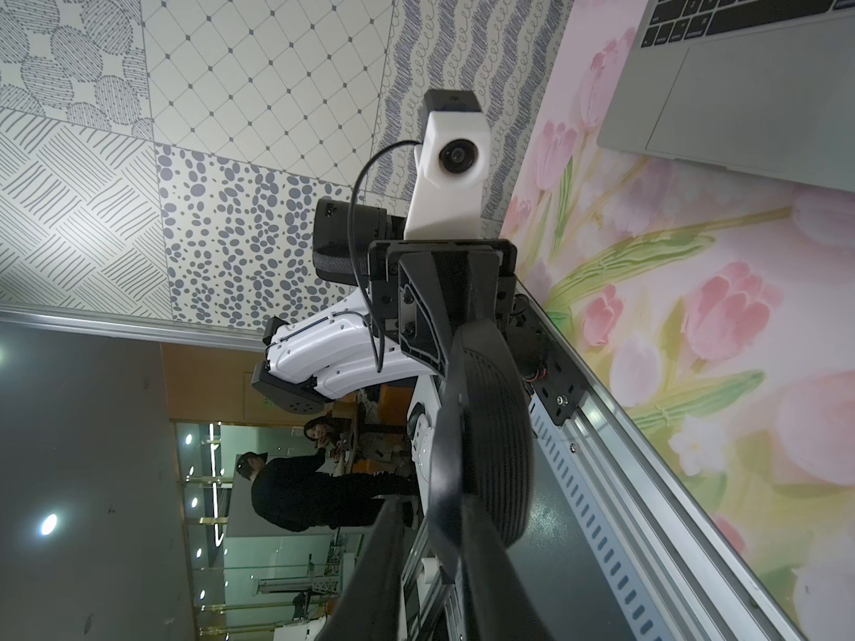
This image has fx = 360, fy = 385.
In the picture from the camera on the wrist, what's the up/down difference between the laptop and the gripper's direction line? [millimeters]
106 mm up
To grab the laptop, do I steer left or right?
right
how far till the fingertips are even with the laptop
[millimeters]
223 mm
